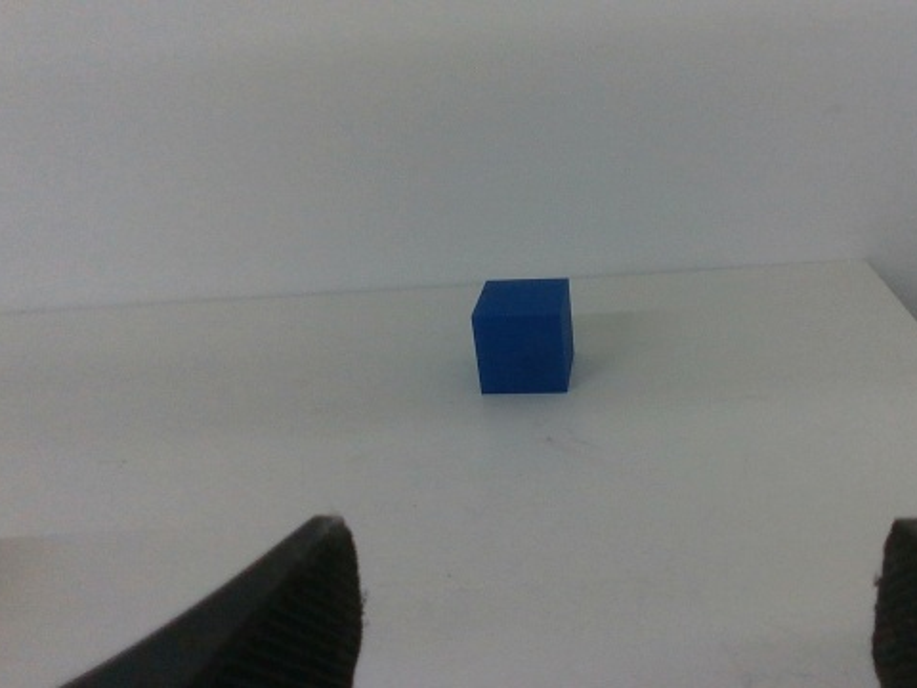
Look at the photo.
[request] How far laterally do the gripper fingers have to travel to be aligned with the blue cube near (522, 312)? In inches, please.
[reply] Probably 1.4 in to the left.
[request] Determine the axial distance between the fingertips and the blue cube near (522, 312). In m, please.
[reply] The blue cube near (522, 312) is 0.348 m ahead.
